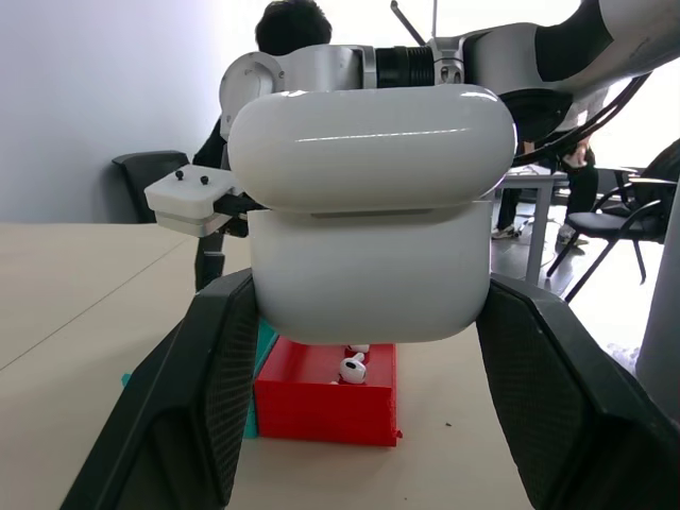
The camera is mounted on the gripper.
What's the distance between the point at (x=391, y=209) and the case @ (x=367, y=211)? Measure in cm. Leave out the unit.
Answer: 0.5
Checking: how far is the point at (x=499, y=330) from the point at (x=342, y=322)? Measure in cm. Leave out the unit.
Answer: 3.2
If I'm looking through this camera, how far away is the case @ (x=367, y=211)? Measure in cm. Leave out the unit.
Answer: 8.4
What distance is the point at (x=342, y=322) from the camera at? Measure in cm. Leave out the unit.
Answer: 8.8
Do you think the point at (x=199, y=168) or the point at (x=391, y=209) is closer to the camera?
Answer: point at (x=391, y=209)
